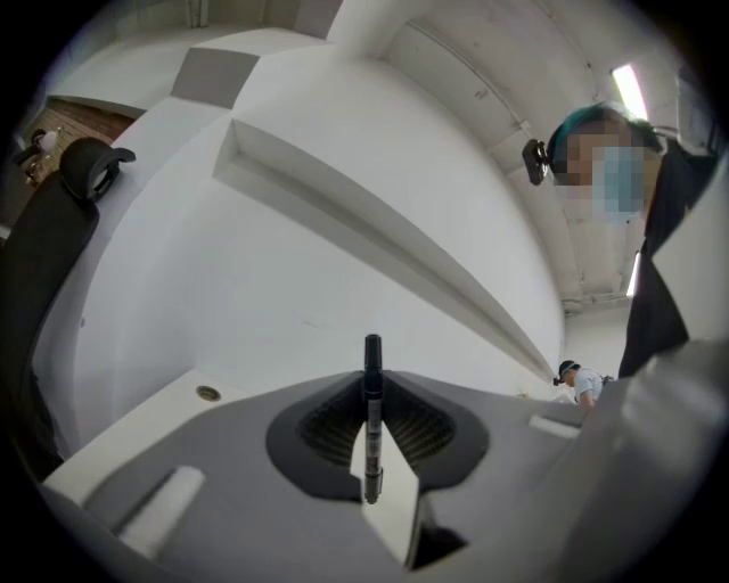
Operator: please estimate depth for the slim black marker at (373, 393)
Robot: 10.0 centimeters.
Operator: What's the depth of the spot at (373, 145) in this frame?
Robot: 54.6 centimeters.
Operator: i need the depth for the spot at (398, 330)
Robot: 67.7 centimeters.
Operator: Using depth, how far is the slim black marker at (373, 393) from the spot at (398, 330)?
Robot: 59.8 centimeters.
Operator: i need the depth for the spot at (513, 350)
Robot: 115.5 centimeters.
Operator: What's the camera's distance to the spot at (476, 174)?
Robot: 92.6 centimeters.
